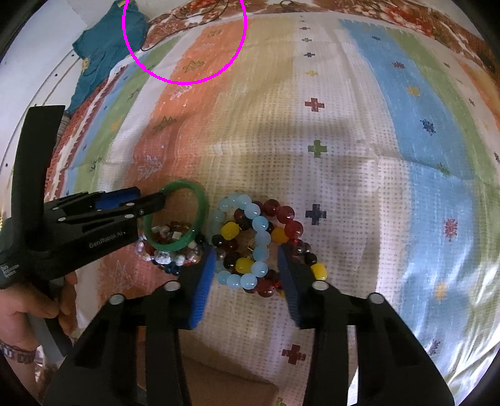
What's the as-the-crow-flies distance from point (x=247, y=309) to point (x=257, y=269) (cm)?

3.9

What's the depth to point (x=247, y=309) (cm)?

13.5

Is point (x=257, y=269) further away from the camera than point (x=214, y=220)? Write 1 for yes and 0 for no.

0

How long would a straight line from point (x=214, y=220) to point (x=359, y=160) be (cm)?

13.5

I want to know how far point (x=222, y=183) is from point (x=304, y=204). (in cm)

7.5

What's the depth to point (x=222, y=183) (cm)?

17.3

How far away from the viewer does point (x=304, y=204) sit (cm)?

14.6

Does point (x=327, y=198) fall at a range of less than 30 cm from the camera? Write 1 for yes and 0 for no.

1

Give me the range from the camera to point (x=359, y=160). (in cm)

14.1

